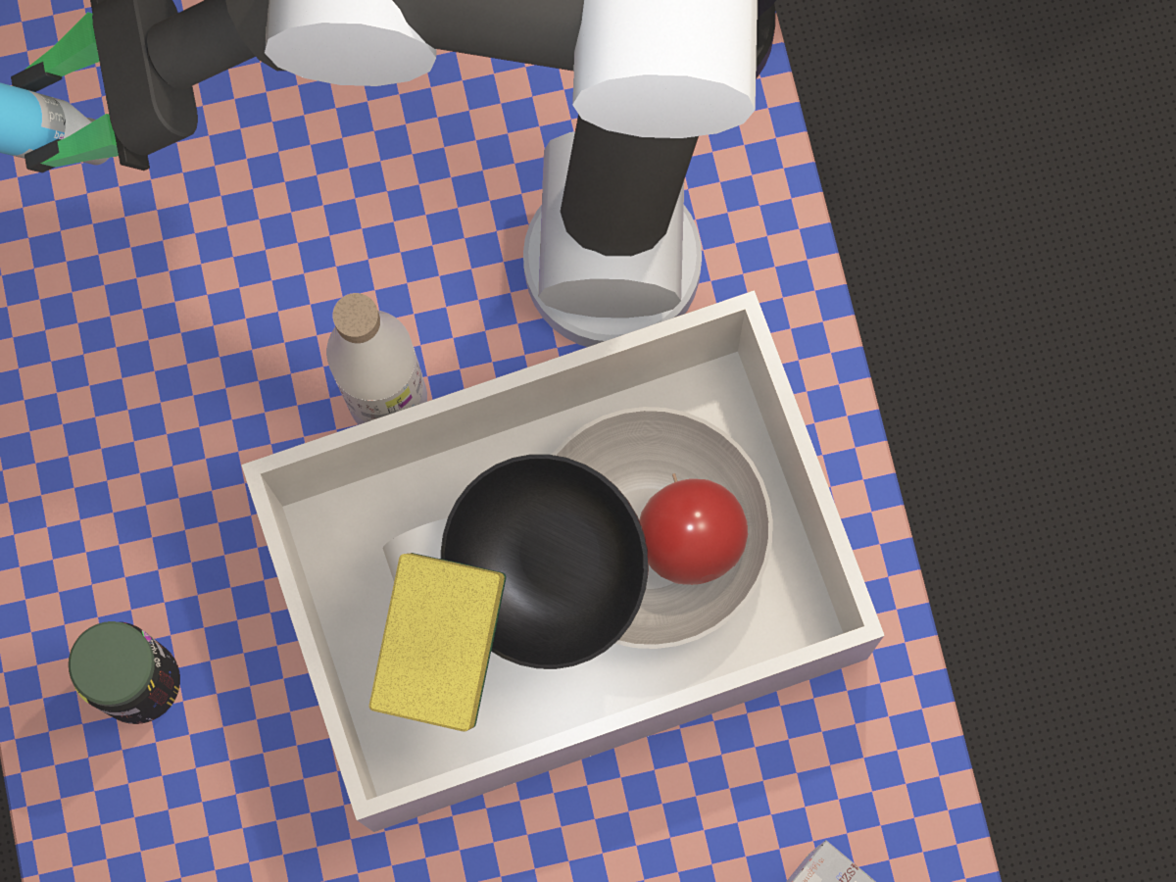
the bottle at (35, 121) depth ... 1.6 metres
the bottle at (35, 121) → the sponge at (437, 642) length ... 0.4 metres
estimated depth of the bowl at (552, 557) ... 1.7 metres
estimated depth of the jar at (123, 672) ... 1.7 metres
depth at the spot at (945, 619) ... 2.5 metres
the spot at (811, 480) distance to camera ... 1.7 metres
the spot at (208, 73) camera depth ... 1.5 metres
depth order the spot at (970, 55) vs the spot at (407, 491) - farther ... the spot at (970, 55)
